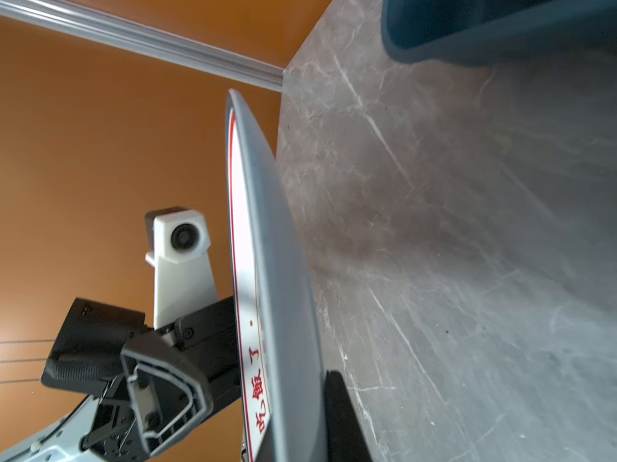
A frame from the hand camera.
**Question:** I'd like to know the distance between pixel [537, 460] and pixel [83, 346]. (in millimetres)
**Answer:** 321 millimeters

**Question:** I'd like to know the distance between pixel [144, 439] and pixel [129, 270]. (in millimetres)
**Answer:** 595 millimeters

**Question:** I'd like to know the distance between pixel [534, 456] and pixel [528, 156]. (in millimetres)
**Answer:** 163 millimeters

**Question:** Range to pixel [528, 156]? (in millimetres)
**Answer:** 188 millimeters

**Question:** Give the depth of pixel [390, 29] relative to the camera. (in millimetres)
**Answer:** 209 millimeters

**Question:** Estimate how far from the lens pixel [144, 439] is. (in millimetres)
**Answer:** 186 millimeters

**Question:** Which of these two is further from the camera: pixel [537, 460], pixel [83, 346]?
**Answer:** pixel [83, 346]

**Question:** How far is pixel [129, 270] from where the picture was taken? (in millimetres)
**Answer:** 696 millimeters

